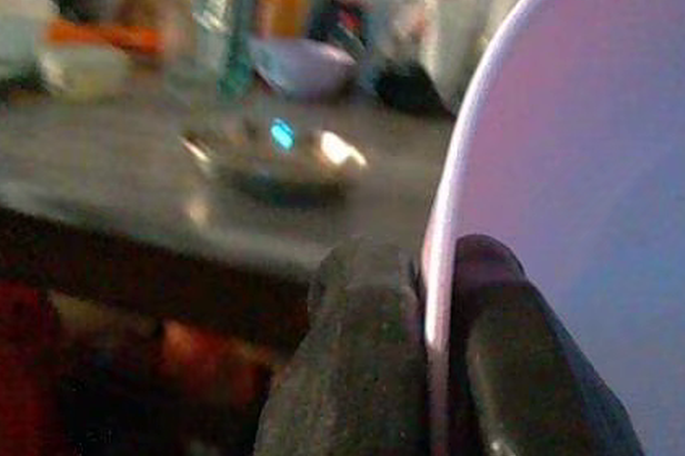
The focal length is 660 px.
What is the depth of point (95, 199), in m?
0.450
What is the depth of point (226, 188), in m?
0.517
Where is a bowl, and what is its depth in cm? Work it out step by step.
Location: (298, 67)
Edges: (257, 69), (355, 69)
Span in pixels = 355 - 257 = 98 px
Actual span ≈ 13.8 cm
Distance from the camera = focal length × actual span / span in pixels = 660 × 13.8 / 98 = 92.9 cm
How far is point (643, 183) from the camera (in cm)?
13.0
